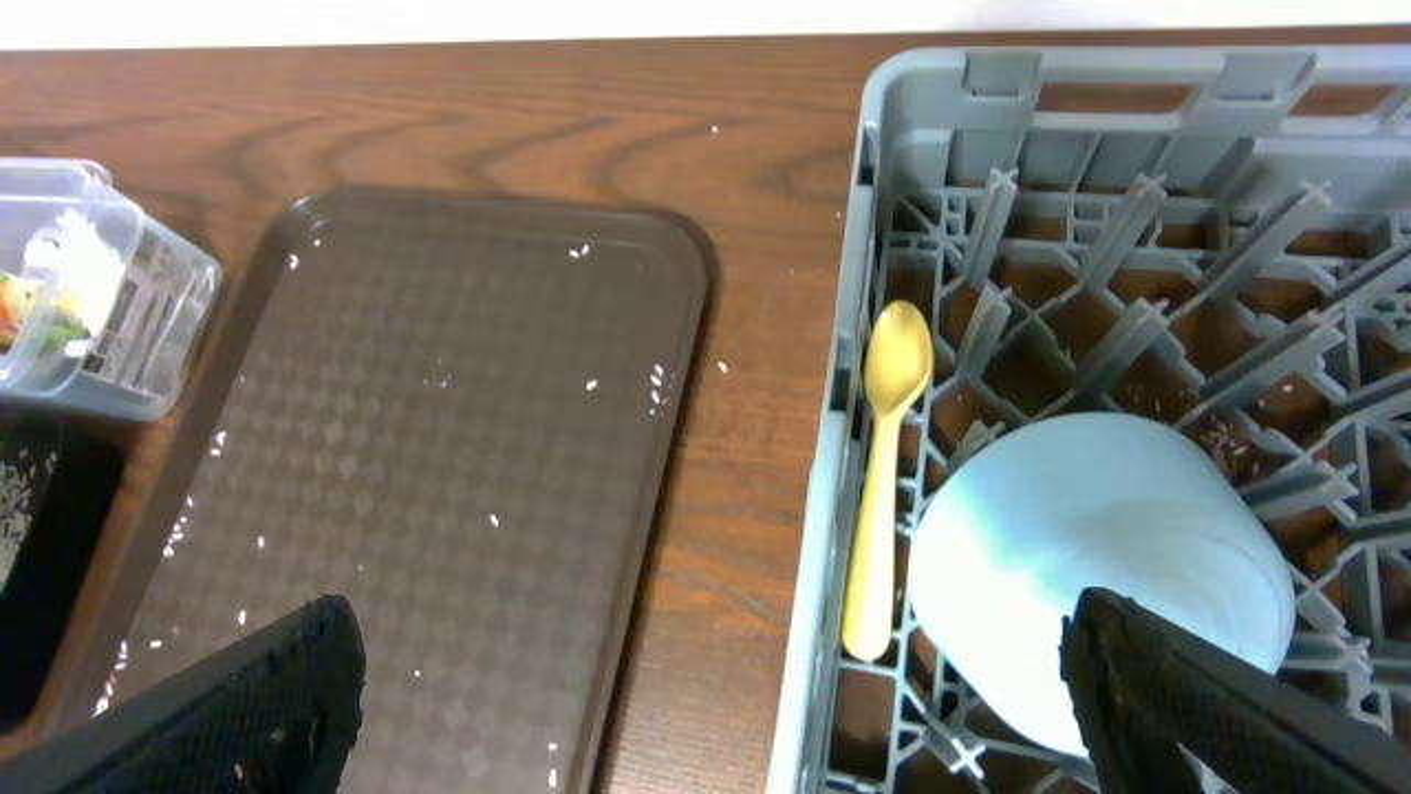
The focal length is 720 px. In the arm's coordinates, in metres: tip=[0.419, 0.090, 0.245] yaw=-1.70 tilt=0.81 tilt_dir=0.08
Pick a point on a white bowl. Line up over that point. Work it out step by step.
White bowl: pixel (1090, 503)
Where the gripper would land: (795, 663)
Gap right in the picture ≈ 0.092 m
Gap up in the picture ≈ 0.046 m
Picture right, in the arm's axes = (cos(yaw), sin(yaw)) = (cos(-1.70), sin(-1.70)) = (-0.129, -0.992)
Picture up, in the arm's axes = (-sin(yaw), cos(yaw)) = (0.992, -0.129)
Move = gap right * picture right + gap up * picture up = 0.092 * (-0.129, -0.992) + 0.046 * (0.992, -0.129) = (0.034, -0.097) m
Target = tip + move = (0.419, 0.090) + (0.034, -0.097) = (0.453, -0.007) m
Length of the move = sqrt(0.034^2 + (-0.097)^2) = 0.103 m
Already lined up (within 0.02 m)? 0.103 >= 0.02, so no
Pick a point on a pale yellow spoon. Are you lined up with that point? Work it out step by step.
Pale yellow spoon: pixel (898, 365)
Where the gripper would land: (795, 663)
Gap right in the picture ≈ 0.045 m
Gap up in the picture ≈ 0.128 m
Picture right, in the arm's axes = (cos(yaw), sin(yaw)) = (cos(-1.70), sin(-1.70)) = (-0.129, -0.992)
Picture up, in the arm's axes = (-sin(yaw), cos(yaw)) = (0.992, -0.129)
Move = gap right * picture right + gap up * picture up = 0.045 * (-0.129, -0.992) + 0.128 * (0.992, -0.129) = (0.121, -0.061) m
Target = tip + move = (0.419, 0.090) + (0.121, -0.061) = (0.540, 0.029) m
Length of the move = sqrt(0.121^2 + (-0.061)^2) = 0.136 m
Lined up (within 0.02 m)? 0.136 >= 0.02, so no
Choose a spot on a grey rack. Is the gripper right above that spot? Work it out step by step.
Grey rack: pixel (1213, 290)
Where the gripper would land: (795, 663)
Gap right in the picture ≈ 0.185 m
Gap up in the picture ≈ 0.158 m
Picture right, in the arm's axes = (cos(yaw), sin(yaw)) = (cos(-1.70), sin(-1.70)) = (-0.129, -0.992)
Picture up, in the arm's axes = (-sin(yaw), cos(yaw)) = (0.992, -0.129)
Move = gap right * picture right + gap up * picture up = 0.185 * (-0.129, -0.992) + 0.158 * (0.992, -0.129) = (0.133, -0.204) m
Target = tip + move = (0.419, 0.090) + (0.133, -0.204) = (0.552, -0.114) m
Length of the move = sqrt(0.133^2 + (-0.204)^2) = 0.244 m
Lined up (within 0.02 m)? 0.244 >= 0.02, so no
